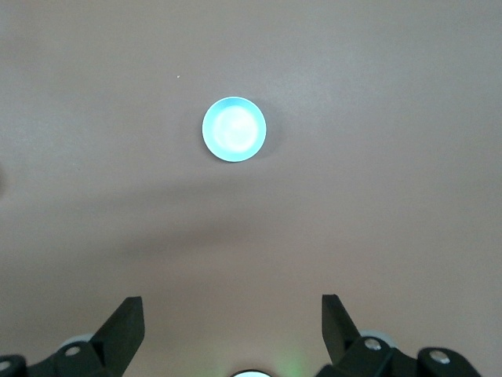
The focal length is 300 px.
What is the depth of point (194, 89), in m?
0.591
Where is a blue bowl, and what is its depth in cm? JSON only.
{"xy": [234, 130], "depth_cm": 60.4}
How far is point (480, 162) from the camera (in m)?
0.624
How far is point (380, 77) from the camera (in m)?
0.590
